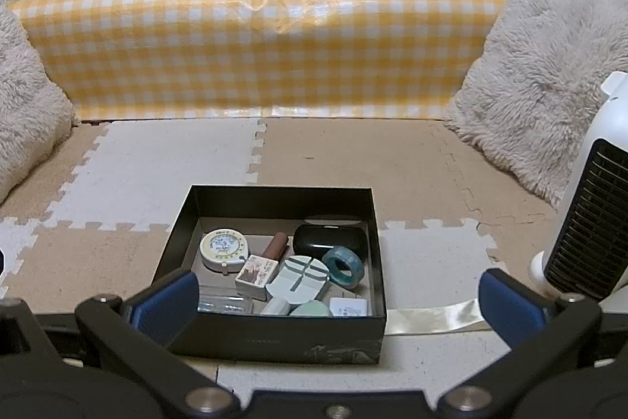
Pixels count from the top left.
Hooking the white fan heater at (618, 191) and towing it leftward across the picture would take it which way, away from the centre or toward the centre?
toward the centre

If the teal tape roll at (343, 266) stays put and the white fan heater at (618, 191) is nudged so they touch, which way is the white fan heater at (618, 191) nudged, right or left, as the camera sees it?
left

